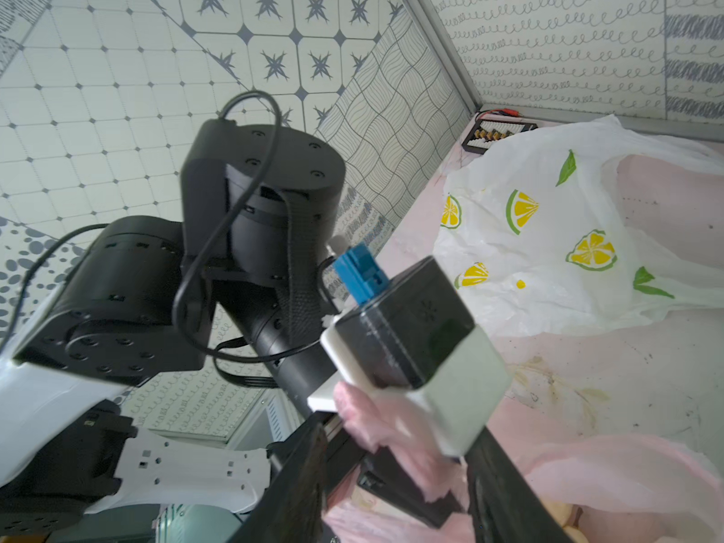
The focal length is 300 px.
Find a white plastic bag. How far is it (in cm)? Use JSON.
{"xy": [578, 278], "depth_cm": 36.1}
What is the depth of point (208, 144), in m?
0.133
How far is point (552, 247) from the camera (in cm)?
44.3
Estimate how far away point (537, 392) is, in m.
0.399
